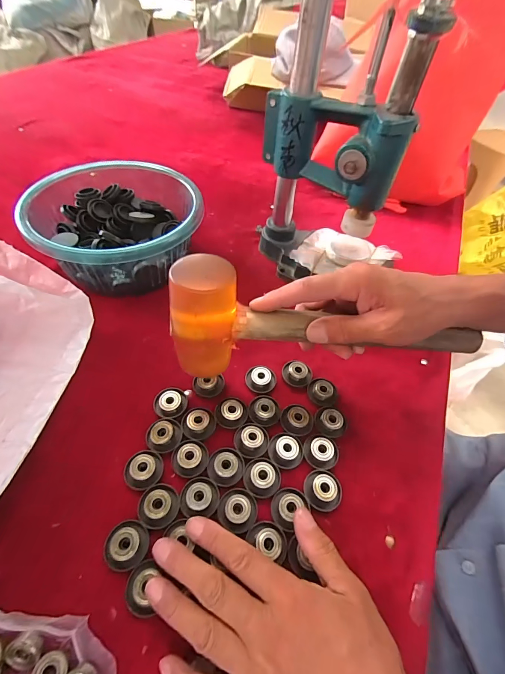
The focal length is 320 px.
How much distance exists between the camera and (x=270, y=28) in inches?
41.02

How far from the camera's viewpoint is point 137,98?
0.870 m

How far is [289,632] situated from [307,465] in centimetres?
12.1

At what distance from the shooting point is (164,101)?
34.55 inches

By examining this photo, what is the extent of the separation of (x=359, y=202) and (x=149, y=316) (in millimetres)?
286

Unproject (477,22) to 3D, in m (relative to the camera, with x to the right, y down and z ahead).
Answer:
(0.330, -0.460, 0.465)

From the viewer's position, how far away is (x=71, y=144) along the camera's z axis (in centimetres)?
66.9

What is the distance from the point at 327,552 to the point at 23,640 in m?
0.207

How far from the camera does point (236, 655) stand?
196 mm

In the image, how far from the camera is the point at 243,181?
0.628 metres

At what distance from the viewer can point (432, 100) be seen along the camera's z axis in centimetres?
47.6

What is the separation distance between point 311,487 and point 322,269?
0.272 metres

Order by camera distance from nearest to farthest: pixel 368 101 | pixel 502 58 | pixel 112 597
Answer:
1. pixel 112 597
2. pixel 368 101
3. pixel 502 58

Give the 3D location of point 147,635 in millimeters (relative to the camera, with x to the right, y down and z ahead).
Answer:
(-73, 208, 221)

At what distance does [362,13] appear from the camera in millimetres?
1171

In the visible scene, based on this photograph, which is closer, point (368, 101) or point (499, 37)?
point (368, 101)

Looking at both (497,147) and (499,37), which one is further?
(497,147)

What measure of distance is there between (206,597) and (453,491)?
0.312 meters

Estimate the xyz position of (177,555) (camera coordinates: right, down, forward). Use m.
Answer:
(-0.055, 0.159, 0.231)

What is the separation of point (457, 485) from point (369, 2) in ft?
5.210

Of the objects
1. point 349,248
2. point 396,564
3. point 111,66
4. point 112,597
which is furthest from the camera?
point 111,66

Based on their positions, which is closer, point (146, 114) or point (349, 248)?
point (349, 248)

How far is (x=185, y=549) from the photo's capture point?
0.775 feet
